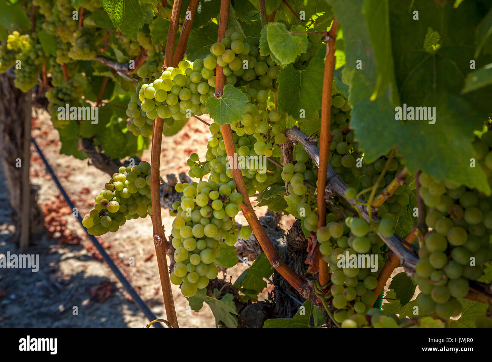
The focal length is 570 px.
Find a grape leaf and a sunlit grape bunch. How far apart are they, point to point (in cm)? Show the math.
Grape leaf: at (300, 88), depth ≈ 58.1 cm
Sunlit grape bunch: at (203, 231), depth ≈ 53.8 cm
Difference across the image ≈ 17.0 cm
Depth difference = 58.1 − 53.8 = 4.3 cm
Distance = √(difference across the image² + depth difference²) = √(17.0² + 4.3²) = 17.5 cm
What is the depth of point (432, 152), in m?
0.415
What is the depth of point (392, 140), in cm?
42.5
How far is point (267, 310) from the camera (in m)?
0.791
